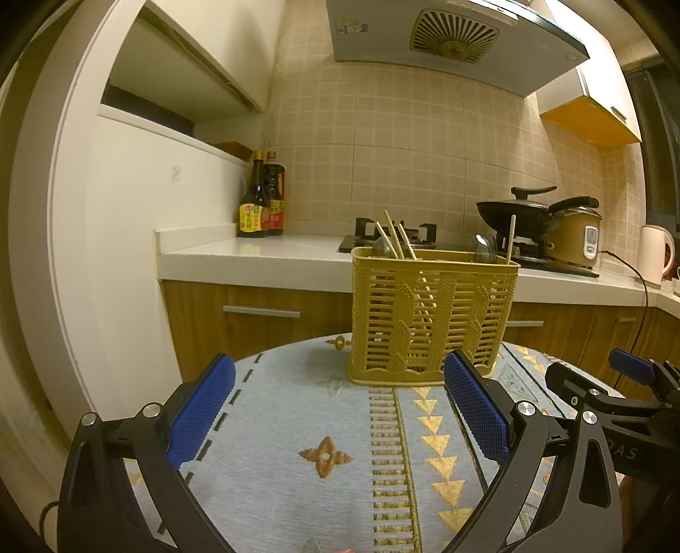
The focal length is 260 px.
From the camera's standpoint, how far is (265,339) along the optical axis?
444 millimetres

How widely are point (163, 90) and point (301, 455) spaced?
959 mm

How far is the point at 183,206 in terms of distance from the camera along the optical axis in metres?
0.481

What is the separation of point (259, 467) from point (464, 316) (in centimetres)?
23.6

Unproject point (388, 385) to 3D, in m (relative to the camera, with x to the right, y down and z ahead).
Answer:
(0.053, 0.114, 0.271)

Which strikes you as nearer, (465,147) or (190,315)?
(190,315)

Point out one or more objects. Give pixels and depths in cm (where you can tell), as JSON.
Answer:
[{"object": "white counter", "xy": [254, 251]}, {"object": "patterned blue tablecloth", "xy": [297, 425], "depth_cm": 21.3}, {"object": "range hood", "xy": [446, 38]}, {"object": "tan slatted utensil basket", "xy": [429, 319], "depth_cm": 24.9}]

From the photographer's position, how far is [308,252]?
18.02 inches

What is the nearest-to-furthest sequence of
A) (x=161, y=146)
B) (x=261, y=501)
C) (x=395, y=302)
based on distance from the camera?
(x=261, y=501), (x=395, y=302), (x=161, y=146)

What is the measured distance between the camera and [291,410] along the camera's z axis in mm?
231

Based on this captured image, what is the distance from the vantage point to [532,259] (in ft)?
1.877

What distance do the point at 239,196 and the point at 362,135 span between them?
49.8cm

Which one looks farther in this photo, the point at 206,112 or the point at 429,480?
the point at 206,112

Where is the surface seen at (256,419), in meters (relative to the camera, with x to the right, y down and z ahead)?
(-0.079, 0.129, 0.214)

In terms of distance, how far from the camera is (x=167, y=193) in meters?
0.415

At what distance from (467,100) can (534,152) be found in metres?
0.377

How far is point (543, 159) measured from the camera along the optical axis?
81.2 centimetres

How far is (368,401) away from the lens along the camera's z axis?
24.8cm
